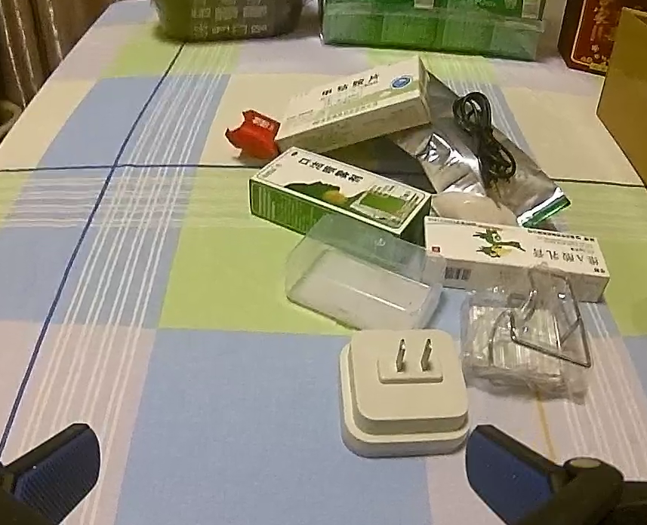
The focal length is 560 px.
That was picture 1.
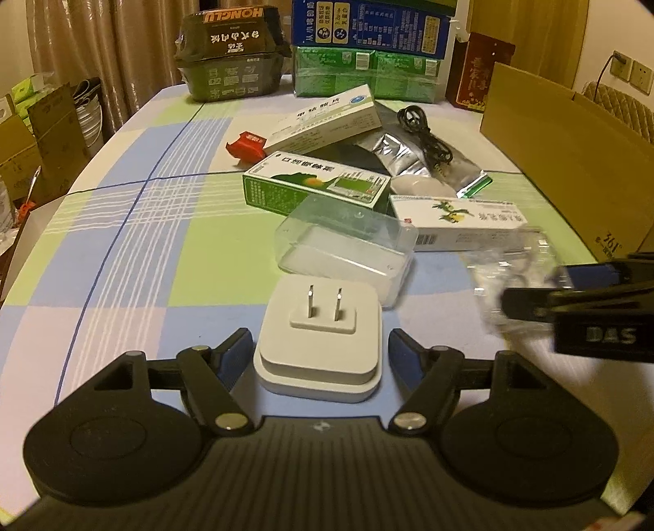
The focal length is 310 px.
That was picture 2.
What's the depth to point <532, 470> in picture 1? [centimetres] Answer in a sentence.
That's 10.2 cm.
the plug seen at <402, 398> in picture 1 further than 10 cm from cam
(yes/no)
yes
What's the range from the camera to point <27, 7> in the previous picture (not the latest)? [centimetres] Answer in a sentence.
Point <27, 7> in the previous picture (not the latest) sits about 140.1 cm away.
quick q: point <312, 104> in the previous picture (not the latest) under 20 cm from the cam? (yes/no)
no
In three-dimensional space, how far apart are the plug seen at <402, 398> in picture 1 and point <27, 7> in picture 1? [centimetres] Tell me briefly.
Estimated: 168.8 cm.
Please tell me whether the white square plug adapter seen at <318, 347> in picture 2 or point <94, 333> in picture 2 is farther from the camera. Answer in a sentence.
Point <94, 333> in picture 2, it's more distant.
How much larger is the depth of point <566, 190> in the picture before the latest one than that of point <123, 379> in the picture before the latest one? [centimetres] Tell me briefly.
Approximately 15.9 cm.
